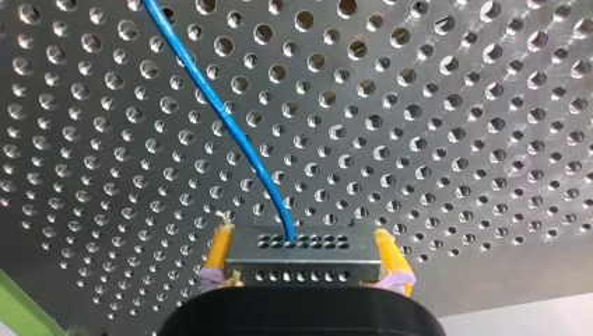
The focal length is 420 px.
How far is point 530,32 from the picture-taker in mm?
189

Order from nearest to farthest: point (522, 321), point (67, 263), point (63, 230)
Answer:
point (63, 230)
point (67, 263)
point (522, 321)

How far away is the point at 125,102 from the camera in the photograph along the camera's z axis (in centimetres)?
21.8

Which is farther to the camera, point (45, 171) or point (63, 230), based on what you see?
point (63, 230)

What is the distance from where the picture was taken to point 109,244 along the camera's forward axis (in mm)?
281

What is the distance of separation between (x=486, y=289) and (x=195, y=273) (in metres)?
0.205

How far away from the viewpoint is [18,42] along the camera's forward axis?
0.645 ft

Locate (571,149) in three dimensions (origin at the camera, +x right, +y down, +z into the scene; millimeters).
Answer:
(147, -17, 228)

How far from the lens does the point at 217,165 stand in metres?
0.241

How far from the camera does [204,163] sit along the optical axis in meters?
0.245

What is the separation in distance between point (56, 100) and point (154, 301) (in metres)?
0.166

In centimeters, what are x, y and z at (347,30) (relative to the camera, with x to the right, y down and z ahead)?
(2.2, -6.8, 19.3)

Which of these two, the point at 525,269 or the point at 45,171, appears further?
the point at 525,269

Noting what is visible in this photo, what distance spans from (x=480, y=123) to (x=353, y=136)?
6.6 centimetres

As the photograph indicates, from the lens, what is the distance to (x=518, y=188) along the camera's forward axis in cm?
24.5

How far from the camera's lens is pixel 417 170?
24.5cm

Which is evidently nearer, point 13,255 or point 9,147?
point 9,147

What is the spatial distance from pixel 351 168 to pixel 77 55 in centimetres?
15.1

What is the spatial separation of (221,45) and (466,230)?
18.2 centimetres

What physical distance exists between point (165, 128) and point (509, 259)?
0.232 meters

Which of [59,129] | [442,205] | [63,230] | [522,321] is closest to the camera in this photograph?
[59,129]

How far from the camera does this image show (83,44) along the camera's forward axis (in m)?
0.200

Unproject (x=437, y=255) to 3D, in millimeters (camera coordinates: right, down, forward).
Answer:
(92, 50, 279)
